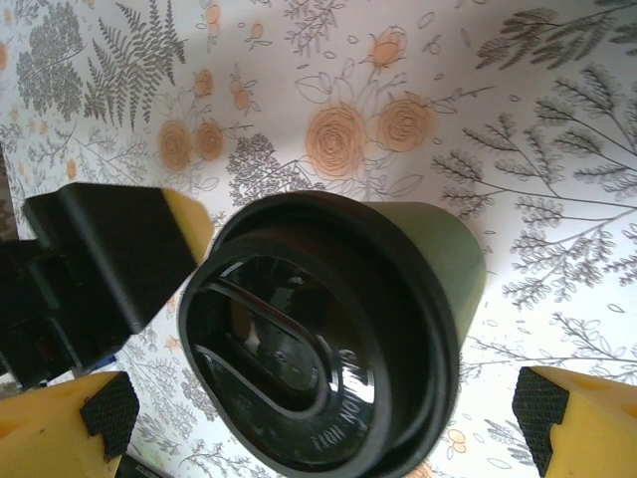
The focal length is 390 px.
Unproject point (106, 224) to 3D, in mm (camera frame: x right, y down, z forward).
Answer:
(-80, -5, 143)

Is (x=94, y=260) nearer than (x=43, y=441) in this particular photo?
No

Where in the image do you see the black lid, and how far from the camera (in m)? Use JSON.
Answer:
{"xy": [318, 350], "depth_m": 0.096}

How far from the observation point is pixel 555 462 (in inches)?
3.14

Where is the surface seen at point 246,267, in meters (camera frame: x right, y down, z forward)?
(-0.021, 0.008, 0.108)

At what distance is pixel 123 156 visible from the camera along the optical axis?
0.34 metres

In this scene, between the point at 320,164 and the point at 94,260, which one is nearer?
the point at 94,260

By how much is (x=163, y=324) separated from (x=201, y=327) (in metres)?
0.26

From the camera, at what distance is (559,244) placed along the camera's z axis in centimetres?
16.9

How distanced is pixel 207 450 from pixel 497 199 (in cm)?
32.8

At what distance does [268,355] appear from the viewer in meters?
0.11

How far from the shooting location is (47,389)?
0.08 meters

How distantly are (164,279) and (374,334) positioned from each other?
10.1cm

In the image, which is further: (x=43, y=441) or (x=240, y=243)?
(x=240, y=243)

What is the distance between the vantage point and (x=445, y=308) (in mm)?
93

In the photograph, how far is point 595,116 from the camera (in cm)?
15.4

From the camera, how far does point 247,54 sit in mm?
247

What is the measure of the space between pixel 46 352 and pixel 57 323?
0.067ft
